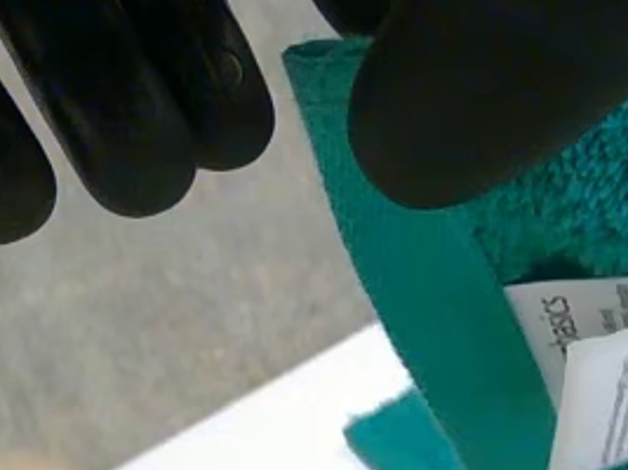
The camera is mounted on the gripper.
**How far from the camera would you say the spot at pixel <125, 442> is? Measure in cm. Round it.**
63 cm.

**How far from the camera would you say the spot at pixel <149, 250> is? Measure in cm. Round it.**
62 cm.

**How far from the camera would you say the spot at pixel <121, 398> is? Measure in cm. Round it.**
63 cm.

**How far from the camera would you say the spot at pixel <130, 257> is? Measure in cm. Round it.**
62 cm.

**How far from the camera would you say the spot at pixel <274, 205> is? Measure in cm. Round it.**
63 cm.

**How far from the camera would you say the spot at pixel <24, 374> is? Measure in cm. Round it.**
61 cm.

